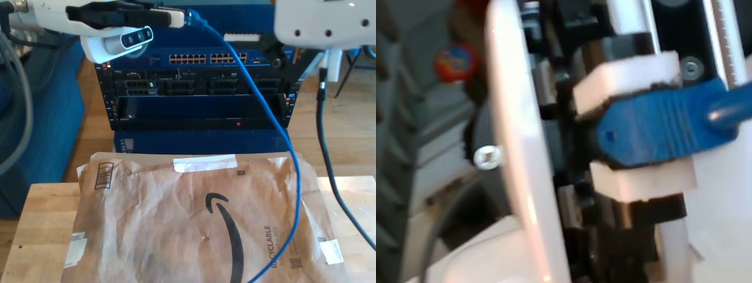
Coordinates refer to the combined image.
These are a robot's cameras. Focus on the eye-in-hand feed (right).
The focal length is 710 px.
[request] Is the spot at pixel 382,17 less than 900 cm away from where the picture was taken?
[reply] yes
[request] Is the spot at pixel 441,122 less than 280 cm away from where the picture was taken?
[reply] no
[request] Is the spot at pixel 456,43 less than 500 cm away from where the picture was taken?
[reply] yes
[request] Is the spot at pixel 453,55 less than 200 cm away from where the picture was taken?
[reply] no
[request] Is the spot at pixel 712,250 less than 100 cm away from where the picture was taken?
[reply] no
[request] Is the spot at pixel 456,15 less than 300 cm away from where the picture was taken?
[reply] no
